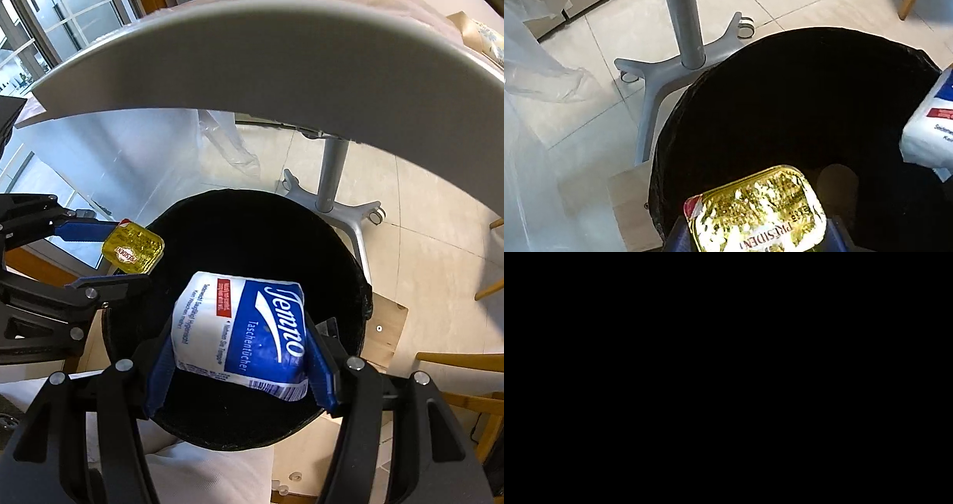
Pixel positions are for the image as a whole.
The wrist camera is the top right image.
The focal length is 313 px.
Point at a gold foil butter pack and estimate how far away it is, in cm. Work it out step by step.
Position in the image: (755, 223)
Endpoints: (695, 245), (818, 200)
Size in the image = √((818 - 695)² + (245 - 200)²) = 131 px
Physical size ≈ 4.9 cm
Distance from the camera = focal length · physical size / size in the image = 313 · 4.9 / 131 = 11.7 cm
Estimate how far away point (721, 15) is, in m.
1.040
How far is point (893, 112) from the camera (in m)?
0.241
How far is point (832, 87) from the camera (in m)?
0.239
